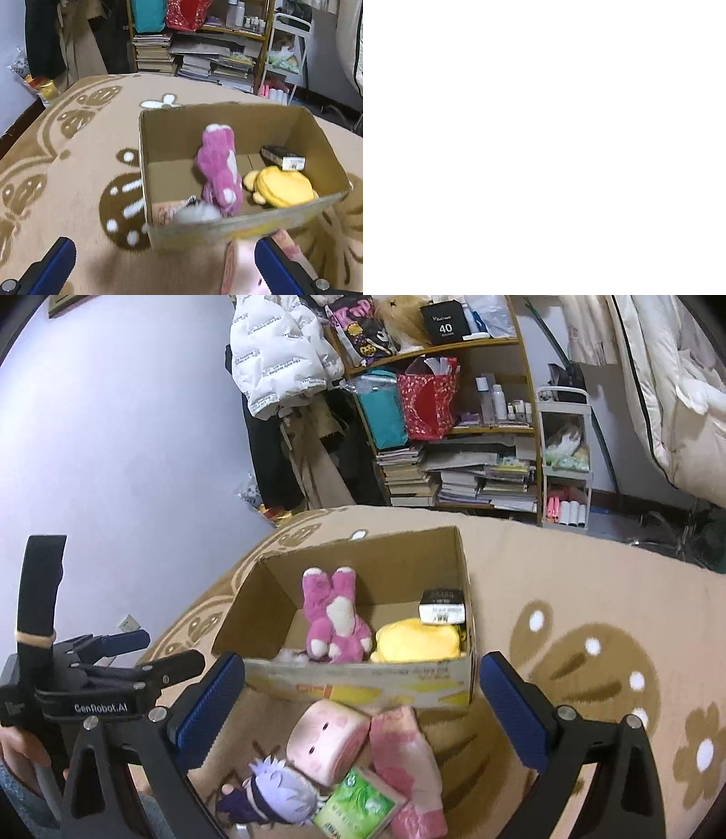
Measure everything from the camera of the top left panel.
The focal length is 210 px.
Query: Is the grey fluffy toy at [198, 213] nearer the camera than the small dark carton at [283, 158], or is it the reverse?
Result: grey fluffy toy
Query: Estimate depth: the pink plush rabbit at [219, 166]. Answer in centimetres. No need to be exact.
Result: 25
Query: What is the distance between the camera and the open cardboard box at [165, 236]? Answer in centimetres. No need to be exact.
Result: 18
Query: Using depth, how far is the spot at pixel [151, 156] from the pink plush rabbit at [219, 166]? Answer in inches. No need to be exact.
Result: 4
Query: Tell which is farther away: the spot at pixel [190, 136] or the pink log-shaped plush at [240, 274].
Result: spot at pixel [190, 136]
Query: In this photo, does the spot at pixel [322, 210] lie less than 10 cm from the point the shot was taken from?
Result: no
